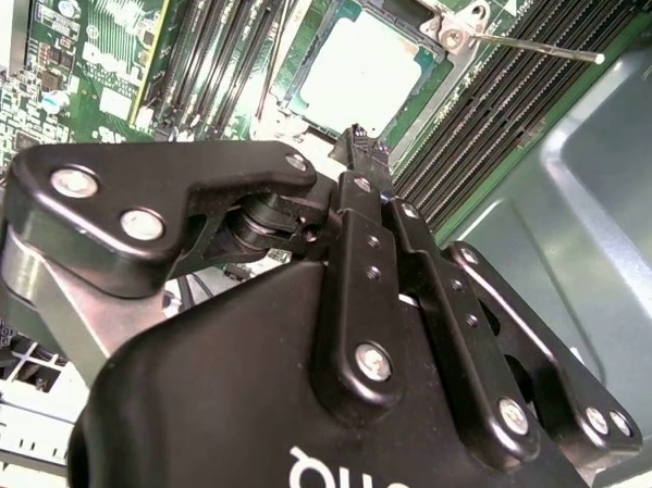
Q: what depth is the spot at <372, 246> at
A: Somewhere near 10.0 centimetres.
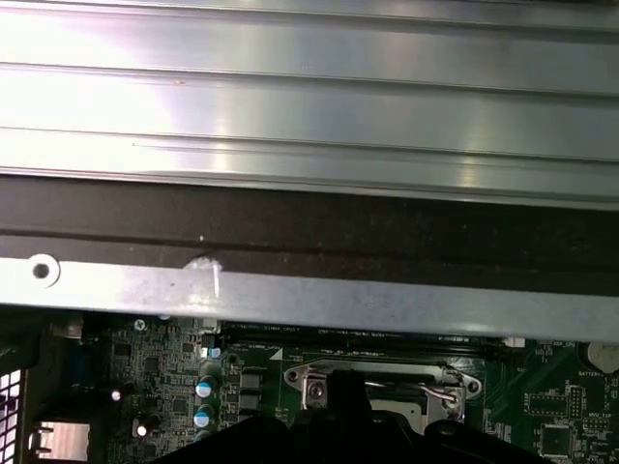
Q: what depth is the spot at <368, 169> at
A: Somewhere near 22.5 centimetres.
